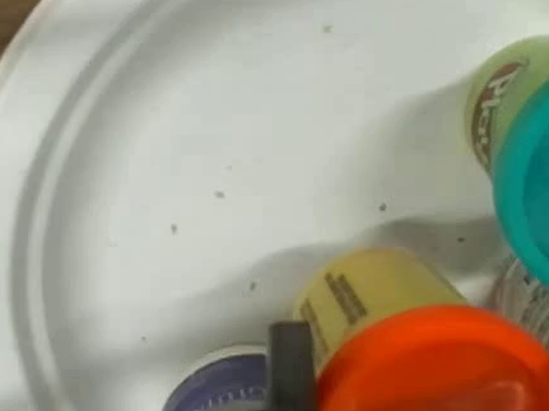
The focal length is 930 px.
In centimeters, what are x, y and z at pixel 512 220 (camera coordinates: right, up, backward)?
(4.7, -0.3, -18.3)

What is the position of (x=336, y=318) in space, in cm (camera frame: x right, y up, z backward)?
(1.2, -2.2, -18.2)

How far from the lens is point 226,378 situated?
0.743ft

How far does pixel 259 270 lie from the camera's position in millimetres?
241

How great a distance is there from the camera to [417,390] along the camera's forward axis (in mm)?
162

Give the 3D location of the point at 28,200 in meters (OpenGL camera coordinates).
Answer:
(-0.057, 0.001, -0.216)

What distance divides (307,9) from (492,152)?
55 mm

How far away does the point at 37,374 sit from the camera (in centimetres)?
22.7

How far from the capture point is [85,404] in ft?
0.763

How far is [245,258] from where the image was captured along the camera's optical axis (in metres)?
0.239

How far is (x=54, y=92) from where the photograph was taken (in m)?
0.208

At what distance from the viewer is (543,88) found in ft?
0.594

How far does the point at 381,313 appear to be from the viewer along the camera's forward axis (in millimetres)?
170

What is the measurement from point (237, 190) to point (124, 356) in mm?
52

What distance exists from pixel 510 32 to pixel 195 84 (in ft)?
0.248

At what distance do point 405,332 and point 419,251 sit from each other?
0.280 ft
